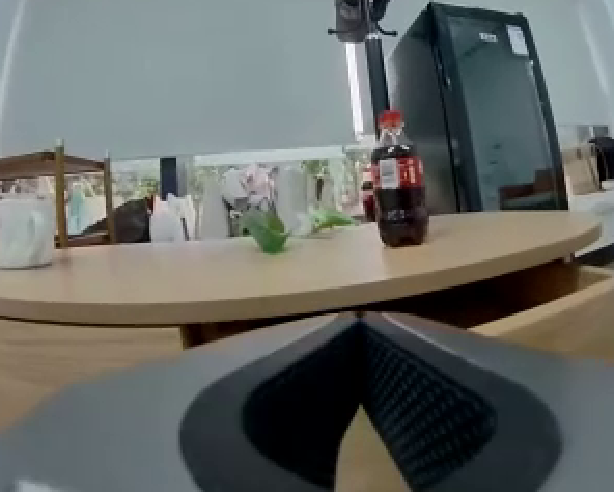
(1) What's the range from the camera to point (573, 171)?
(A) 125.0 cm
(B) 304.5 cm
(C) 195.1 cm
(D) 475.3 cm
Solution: (A)
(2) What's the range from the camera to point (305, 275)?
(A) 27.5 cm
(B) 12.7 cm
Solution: (A)
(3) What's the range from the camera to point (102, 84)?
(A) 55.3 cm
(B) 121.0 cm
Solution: (B)
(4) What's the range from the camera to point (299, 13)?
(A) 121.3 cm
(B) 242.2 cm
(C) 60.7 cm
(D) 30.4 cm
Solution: (A)
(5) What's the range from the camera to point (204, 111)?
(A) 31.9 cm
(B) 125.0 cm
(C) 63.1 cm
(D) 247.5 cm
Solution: (B)
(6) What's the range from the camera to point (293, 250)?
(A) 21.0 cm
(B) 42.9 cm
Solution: (B)
